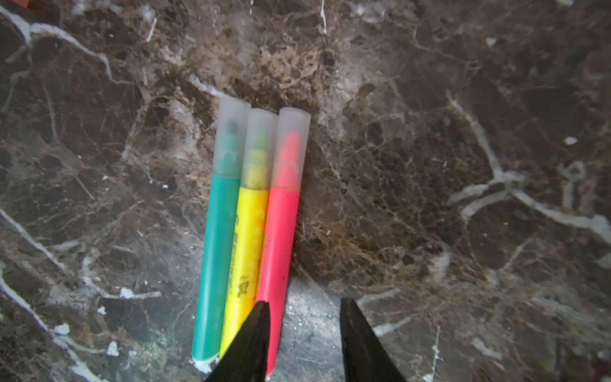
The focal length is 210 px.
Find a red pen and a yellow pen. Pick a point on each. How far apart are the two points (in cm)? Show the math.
Red pen: at (293, 121), depth ≈ 10.0 cm
Yellow pen: at (253, 196), depth ≈ 10.5 cm
Gap in the image plane ≈ 3.9 cm
Depth gap = 10.5 − 10.0 = 0.5 cm
Straight-line distance = √(gap in the image plane² + depth gap²) = √(3.9² + 0.5²) = 3.9 cm
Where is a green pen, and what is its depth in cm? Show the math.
Location: (234, 109)
Edges: (205, 232), (233, 235)
Apparent span = √((233 − 205)² + (235 − 232)²) = 28 px
True span ≈ 1.4 cm
Distance = focal length × true span / apparent span = 210 × 1.4 / 28 = 10.5 cm
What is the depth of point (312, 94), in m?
0.109
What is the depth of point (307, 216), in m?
0.115
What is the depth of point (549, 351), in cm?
10.5
